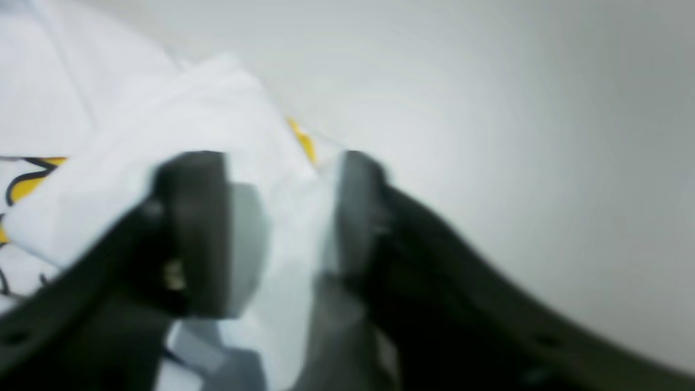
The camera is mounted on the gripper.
Camera-to-surface at (332, 96) range?
around 6.8 inches
Is distance camera to the surface at (418, 50) smaller than 17 inches? (Y/N)
Y
What's the straight distance from the surface at (420, 34) over to the surface at (332, 96)?
around 1.8 inches
Need depth of the surface at (345, 111) from the camera.
around 6.7 inches
